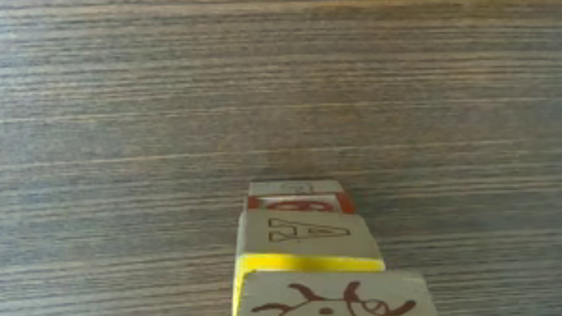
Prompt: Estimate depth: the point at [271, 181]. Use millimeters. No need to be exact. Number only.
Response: 208

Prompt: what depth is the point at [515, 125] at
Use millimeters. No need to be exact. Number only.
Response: 208

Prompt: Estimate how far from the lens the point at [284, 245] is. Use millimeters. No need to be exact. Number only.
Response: 125

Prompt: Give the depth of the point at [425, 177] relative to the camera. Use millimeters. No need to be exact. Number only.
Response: 211

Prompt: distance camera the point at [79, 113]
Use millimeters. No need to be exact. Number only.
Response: 204

